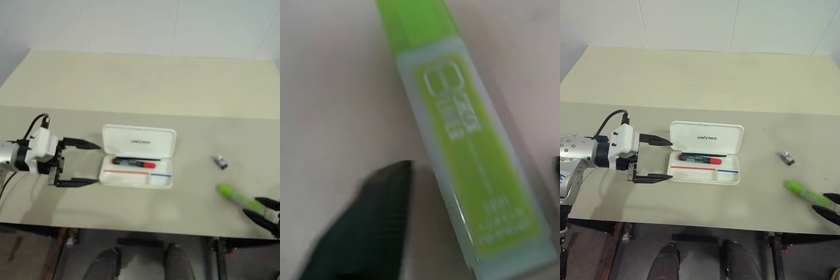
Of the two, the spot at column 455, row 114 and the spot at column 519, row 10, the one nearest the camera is the spot at column 455, row 114.
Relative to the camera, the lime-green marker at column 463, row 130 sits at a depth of 93 millimetres.
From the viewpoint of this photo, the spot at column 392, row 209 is 89 millimetres away.
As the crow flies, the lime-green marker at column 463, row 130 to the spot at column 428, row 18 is 42 millimetres.
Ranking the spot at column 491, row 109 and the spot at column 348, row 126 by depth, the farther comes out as the spot at column 348, row 126.
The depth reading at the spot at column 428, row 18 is 107 millimetres.
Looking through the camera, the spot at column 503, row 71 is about 117 millimetres away.
